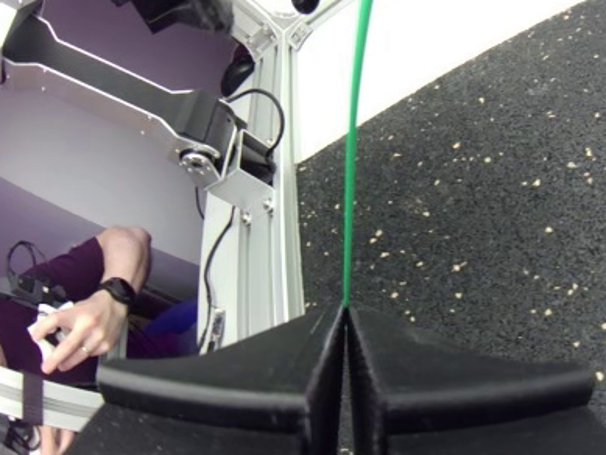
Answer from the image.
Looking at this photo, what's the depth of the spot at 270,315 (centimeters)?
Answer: It's about 34.9 centimeters away.
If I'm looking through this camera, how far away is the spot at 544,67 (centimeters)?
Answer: 24.3 centimeters or so.
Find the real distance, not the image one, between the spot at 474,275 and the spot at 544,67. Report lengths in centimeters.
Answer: Roughly 20.3 centimeters.
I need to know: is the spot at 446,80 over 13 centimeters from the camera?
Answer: yes
